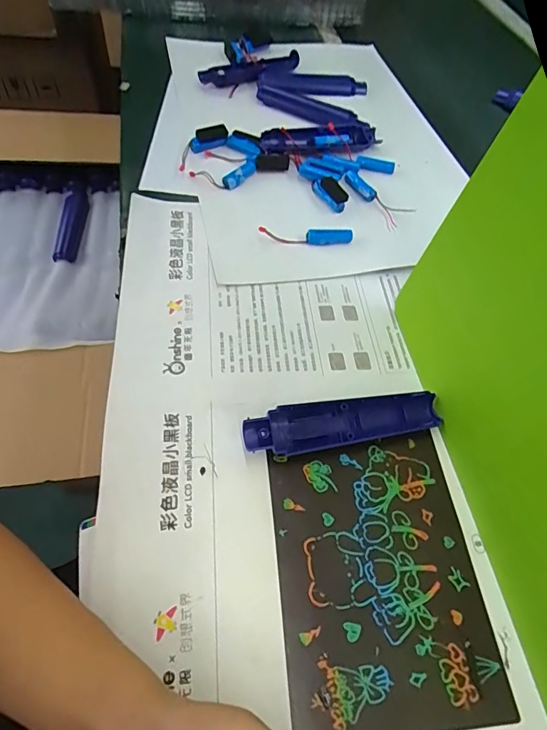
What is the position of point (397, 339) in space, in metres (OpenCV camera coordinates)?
(0.121, -0.025, 0.443)

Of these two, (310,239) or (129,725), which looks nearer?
(129,725)

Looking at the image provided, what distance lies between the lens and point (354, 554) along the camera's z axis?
1.087 feet

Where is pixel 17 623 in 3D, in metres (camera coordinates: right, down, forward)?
(-0.143, 0.144, 0.253)

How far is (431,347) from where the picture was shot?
416mm

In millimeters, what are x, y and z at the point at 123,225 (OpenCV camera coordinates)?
(-161, -150, 488)

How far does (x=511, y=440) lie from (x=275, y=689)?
0.268 metres

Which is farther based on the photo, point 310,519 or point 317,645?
point 310,519

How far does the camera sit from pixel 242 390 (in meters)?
0.396

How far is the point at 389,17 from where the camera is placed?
82.2cm

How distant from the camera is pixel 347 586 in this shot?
319mm

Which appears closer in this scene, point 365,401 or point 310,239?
point 365,401

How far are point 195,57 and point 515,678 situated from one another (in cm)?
71.2

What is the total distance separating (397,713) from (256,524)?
143 mm

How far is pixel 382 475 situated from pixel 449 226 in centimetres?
21.1

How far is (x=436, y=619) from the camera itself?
313mm

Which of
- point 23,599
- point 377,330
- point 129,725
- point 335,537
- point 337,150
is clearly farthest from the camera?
point 337,150

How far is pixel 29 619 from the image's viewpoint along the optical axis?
0.256 m

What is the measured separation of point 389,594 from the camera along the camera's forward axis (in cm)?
31.9

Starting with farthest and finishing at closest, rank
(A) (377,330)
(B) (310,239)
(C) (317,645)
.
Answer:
(B) (310,239)
(A) (377,330)
(C) (317,645)

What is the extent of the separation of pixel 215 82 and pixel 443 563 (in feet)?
2.042

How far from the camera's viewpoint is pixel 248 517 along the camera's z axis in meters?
0.334

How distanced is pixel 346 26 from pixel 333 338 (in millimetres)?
655
